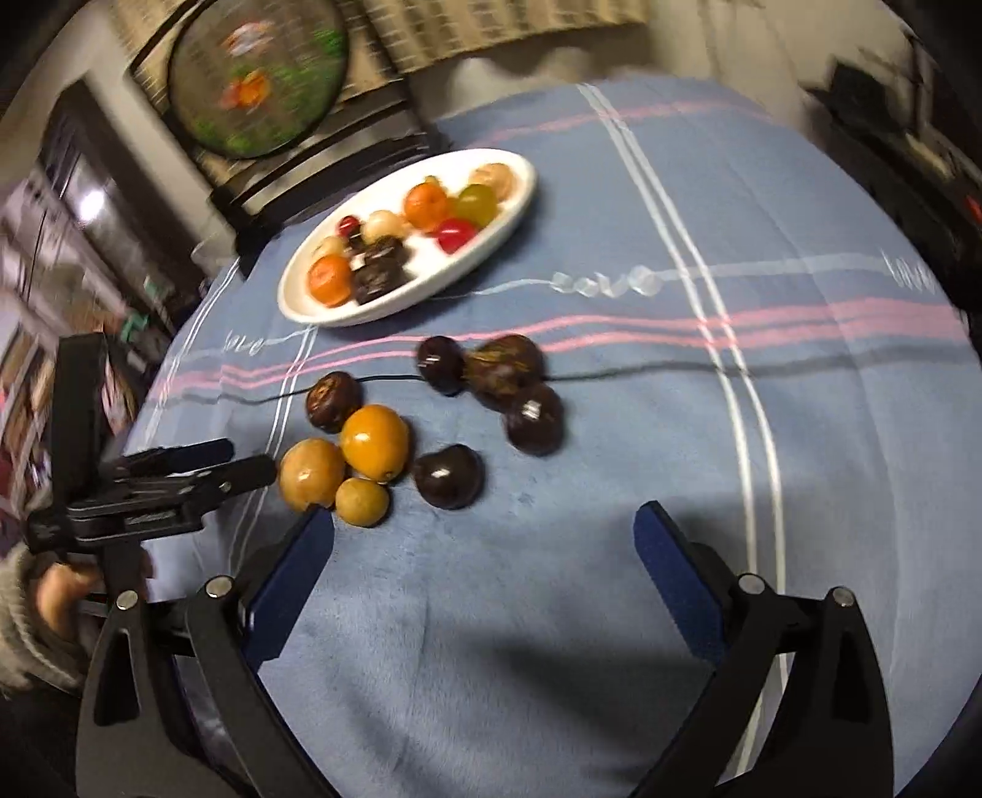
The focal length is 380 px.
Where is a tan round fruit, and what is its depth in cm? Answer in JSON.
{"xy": [312, 469], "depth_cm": 19.3}
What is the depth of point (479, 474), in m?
0.176
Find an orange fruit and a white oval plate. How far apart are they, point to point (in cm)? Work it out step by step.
Orange fruit: at (373, 433), depth ~ 18.8 cm
White oval plate: at (455, 170), depth ~ 34.6 cm
Gap in the image plane ~ 26.2 cm
Depth gap = 34.6 - 18.8 = 15.8 cm
Distance = sqrt(gap in the image plane**2 + depth gap**2) = sqrt(26.2**2 + 15.8**2) = 30.6 cm
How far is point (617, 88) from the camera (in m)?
0.378
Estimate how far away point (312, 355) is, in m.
0.293
